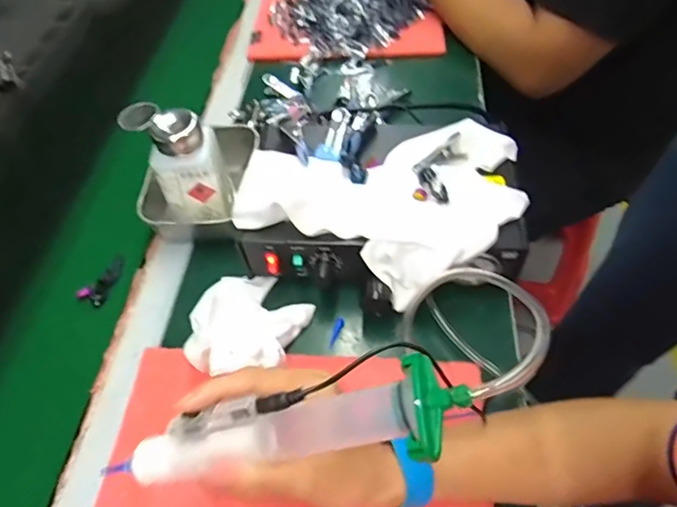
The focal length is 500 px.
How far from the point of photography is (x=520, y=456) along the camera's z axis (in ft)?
1.02

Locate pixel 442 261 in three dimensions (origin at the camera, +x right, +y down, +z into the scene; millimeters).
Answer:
(84, 6, 405)

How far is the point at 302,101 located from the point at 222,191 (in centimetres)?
19.5

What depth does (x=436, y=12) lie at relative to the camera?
0.70 meters

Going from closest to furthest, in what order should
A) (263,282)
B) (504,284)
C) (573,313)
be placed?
(504,284)
(263,282)
(573,313)

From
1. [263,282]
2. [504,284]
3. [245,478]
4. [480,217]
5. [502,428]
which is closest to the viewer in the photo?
[245,478]

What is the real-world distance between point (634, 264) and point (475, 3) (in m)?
0.38

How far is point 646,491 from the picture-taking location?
0.32 m

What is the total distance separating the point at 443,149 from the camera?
440 mm

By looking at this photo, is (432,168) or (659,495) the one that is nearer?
(659,495)

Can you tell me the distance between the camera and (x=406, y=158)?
1.462 ft

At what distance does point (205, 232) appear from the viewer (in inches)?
19.43

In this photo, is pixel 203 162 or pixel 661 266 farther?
pixel 661 266

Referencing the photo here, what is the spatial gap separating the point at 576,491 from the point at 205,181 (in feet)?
1.16

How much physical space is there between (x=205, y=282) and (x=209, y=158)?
114mm

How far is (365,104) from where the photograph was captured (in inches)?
22.06

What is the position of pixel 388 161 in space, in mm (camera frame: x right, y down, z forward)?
(45, -83, 450)

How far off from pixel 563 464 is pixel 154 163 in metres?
0.37

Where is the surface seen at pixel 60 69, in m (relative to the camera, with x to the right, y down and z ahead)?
(-0.388, -0.256, 0.694)

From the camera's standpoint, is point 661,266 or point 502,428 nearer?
point 502,428

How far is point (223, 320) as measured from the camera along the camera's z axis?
394 mm

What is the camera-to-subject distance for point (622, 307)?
601mm

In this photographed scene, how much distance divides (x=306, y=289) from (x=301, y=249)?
5.0 cm
